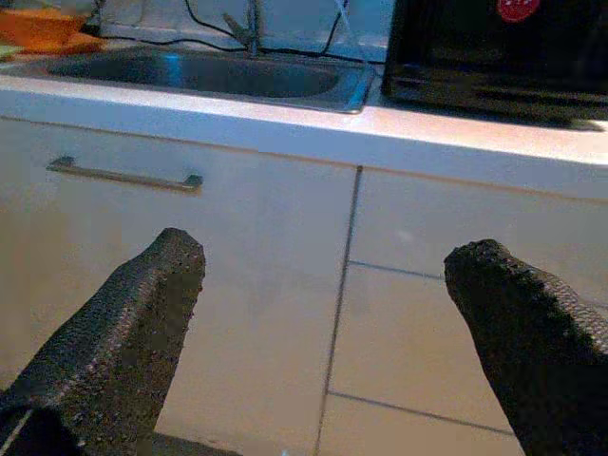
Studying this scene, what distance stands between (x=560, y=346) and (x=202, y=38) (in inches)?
38.08

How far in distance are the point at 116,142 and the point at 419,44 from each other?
375mm

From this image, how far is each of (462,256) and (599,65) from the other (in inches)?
19.01

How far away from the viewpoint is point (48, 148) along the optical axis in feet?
1.538

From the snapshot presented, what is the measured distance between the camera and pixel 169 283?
0.078 meters

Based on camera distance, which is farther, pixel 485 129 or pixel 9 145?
pixel 9 145

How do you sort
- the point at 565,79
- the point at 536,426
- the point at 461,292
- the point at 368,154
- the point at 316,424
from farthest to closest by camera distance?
the point at 316,424 → the point at 565,79 → the point at 368,154 → the point at 461,292 → the point at 536,426

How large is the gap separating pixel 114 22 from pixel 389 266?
89.4 cm

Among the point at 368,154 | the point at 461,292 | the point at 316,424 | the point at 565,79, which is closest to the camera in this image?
the point at 461,292

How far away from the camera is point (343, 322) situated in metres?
0.510

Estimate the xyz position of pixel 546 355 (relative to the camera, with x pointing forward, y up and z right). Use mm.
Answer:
(67, -23, 43)

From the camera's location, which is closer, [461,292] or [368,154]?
[461,292]

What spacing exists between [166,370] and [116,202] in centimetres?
46.9

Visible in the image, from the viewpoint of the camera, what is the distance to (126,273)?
76 millimetres

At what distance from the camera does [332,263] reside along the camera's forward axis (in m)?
0.467

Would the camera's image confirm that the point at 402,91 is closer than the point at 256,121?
No

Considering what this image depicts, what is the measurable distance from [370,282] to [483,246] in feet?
1.258

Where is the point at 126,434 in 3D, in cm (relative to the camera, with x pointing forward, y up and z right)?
(6.3, -3.5, -2.9)

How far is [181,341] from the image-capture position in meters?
0.086

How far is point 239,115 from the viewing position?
39.6cm

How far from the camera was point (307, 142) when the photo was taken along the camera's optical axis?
15.31 inches

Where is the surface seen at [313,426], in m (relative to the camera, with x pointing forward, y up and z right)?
(0.641, -0.341, 0.014)

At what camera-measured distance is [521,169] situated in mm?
356
